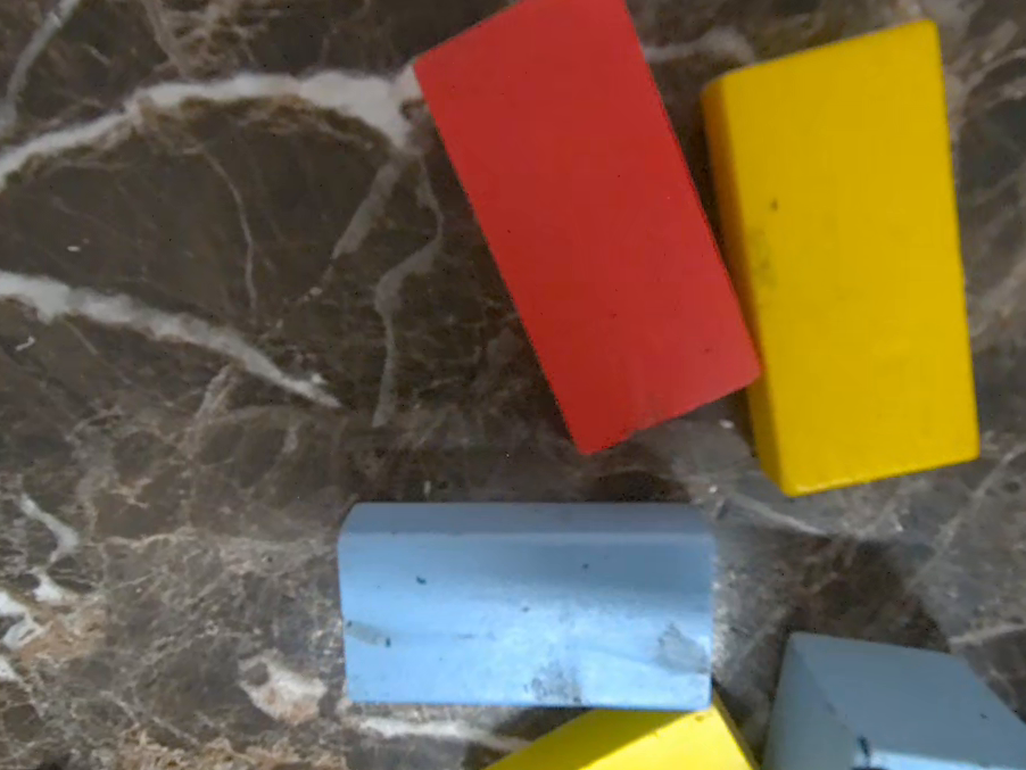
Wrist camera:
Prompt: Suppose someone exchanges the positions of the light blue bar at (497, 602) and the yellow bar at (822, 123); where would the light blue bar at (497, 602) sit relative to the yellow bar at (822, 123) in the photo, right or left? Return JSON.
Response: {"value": "right"}

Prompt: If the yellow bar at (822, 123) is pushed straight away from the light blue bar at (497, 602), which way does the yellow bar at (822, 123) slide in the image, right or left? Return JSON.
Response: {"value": "right"}

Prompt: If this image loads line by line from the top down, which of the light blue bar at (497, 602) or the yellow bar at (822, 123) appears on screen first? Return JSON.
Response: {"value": "the yellow bar"}

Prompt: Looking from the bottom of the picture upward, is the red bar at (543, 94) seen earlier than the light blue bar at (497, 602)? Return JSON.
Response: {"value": "no"}

